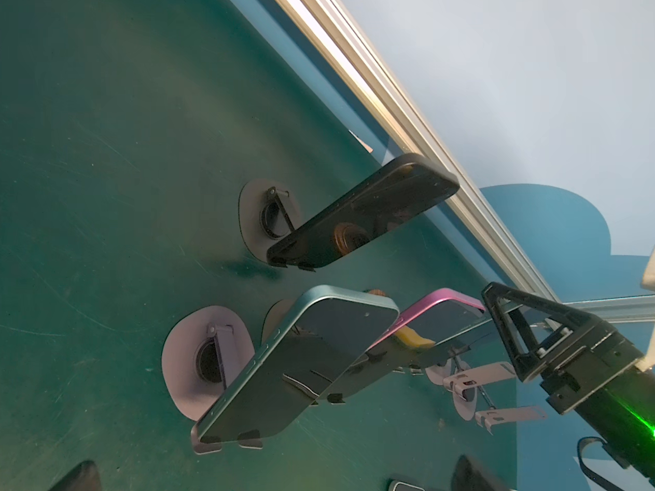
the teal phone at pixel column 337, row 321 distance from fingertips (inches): 4
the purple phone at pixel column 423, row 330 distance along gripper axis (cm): 13
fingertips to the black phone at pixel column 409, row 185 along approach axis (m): 0.16
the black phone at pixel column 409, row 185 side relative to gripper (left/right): right
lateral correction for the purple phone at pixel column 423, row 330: right
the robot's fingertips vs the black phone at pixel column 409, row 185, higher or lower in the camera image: lower
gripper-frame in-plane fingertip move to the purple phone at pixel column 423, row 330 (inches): right 4, down 2
